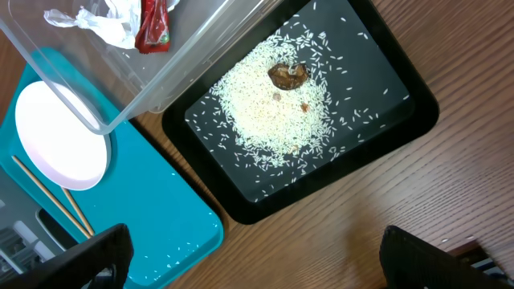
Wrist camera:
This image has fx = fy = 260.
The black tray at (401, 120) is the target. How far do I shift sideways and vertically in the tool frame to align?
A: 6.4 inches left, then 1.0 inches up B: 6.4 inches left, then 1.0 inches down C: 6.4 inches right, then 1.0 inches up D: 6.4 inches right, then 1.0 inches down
D
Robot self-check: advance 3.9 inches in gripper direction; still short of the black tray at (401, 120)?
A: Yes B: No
A
